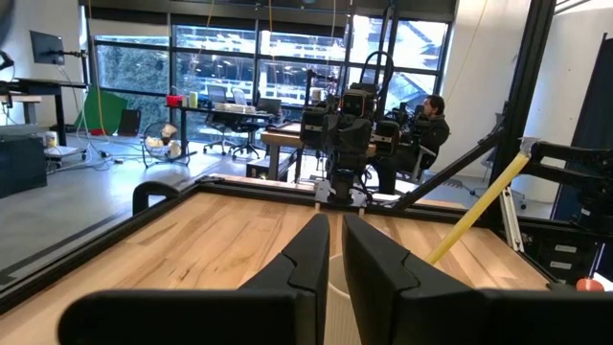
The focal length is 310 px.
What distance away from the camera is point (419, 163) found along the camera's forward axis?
305.5cm

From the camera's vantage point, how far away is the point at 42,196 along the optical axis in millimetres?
2862

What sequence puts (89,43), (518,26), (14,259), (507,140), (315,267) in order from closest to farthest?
(315,267) < (507,140) < (14,259) < (518,26) < (89,43)

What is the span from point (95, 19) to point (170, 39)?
112.3 centimetres

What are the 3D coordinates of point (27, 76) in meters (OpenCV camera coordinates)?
(-3.309, -1.169, 3.614)

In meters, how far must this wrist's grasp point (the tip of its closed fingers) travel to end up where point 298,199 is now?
0.662

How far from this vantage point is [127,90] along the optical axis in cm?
451.4

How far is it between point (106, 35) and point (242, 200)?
4.990 m

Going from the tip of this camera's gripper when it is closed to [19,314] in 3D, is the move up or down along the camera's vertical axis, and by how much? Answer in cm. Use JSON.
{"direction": "down", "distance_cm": 13.1}

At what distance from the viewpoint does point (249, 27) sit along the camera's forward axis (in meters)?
4.262

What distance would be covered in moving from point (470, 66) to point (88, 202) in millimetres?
4487

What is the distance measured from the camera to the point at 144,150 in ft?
14.407

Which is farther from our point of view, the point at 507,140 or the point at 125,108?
the point at 125,108

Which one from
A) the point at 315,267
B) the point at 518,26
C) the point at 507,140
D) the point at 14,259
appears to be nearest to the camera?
the point at 315,267

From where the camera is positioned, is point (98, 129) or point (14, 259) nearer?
point (14, 259)

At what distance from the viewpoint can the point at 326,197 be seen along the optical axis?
2.493 ft

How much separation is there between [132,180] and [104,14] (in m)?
2.601

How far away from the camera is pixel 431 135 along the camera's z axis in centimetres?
297.3

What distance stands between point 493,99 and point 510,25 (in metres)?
0.893

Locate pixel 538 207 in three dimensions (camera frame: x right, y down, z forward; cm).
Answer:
(241.5, 33.4, 322.2)

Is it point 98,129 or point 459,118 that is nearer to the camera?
point 459,118

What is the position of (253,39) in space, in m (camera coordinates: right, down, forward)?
(-0.767, -1.883, 4.288)

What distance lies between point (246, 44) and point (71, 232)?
10.346ft

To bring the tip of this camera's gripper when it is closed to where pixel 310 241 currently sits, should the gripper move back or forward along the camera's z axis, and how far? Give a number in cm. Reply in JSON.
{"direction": "back", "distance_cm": 2.8}

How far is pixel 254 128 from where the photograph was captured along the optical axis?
426.3 centimetres

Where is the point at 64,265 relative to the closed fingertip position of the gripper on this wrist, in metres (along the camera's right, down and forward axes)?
(-0.332, 0.100, 0.295)

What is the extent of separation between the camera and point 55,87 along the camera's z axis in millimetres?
3744
